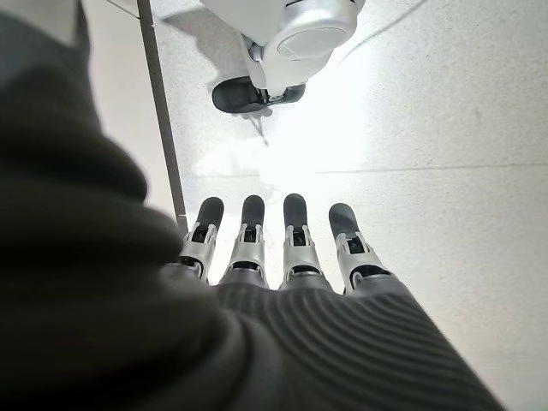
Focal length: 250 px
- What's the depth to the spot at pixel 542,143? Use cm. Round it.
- Maybe 47cm.
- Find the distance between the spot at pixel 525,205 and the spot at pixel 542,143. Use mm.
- It's about 126mm.
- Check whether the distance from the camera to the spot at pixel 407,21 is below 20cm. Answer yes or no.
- No
